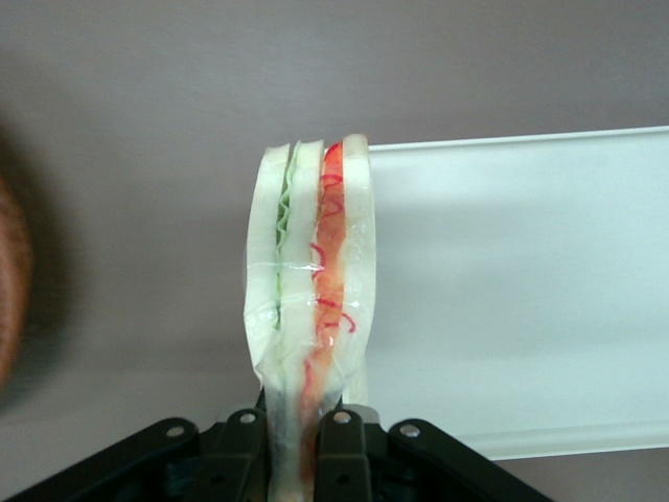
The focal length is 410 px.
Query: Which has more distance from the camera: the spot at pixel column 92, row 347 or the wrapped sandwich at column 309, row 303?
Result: the spot at pixel column 92, row 347
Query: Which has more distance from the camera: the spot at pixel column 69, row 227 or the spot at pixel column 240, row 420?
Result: the spot at pixel column 69, row 227
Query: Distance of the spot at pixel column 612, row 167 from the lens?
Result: It's 11.5 in away.
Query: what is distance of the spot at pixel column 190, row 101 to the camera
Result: The depth is 10.8 in.
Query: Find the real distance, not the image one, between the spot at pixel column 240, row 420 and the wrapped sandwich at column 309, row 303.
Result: They're about 1.6 in apart.
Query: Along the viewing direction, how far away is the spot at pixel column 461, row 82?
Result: It's about 10.9 in away.
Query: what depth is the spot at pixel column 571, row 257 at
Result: I'd say 12.2 in.
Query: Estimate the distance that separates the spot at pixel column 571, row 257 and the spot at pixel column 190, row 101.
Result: Around 11.8 in, point to point.
